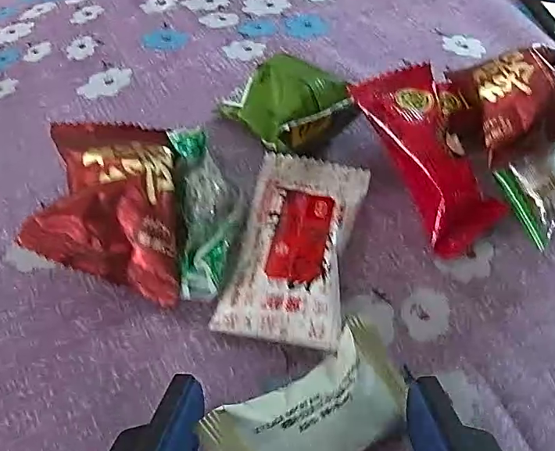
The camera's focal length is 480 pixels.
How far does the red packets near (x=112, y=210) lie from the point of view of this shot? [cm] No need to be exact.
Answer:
About 14 cm.
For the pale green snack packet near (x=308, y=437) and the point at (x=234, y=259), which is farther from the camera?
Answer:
The point at (x=234, y=259).
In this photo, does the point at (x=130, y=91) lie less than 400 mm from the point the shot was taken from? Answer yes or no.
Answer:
Yes.
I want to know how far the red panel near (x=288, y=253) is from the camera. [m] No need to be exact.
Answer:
About 0.15 m.
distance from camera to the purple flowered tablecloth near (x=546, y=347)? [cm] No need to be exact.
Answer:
About 14 cm.
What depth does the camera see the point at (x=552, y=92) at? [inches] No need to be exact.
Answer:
About 6 in.
